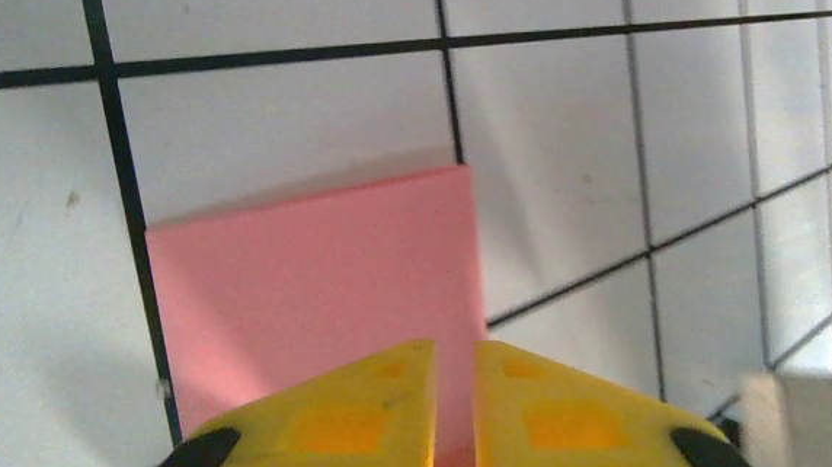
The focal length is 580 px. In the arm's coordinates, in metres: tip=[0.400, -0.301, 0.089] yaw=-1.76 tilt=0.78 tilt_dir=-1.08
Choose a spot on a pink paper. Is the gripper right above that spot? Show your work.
Pink paper: at (282, 293)
Spot straight below the gripper: (271, 281)
Offset right in the picture ≈ 0.004 m
Offset up in the picture ≈ -0.003 m
Picture right, in the arm's axes = (cos(yaw), sin(yaw)) = (cos(-1.76), sin(-1.76)) = (-0.188, -0.982)
Picture up, in the arm's axes = (-sin(yaw), cos(yaw)) = (0.982, -0.188)
Move = offset right * picture right + offset up * picture up = 0.004 * (-0.188, -0.982) + (-0.003) * (0.982, -0.188) = (-0.004, -0.003) m
Goal = tip + move = (0.400, -0.301) + (-0.004, -0.003) = (0.396, -0.304) m
Distance to move = sqrt((-0.004)^2 + (-0.003)^2) = 0.005 m
Lined up (within 0.02 m)? 0.005 < 0.02, so yes
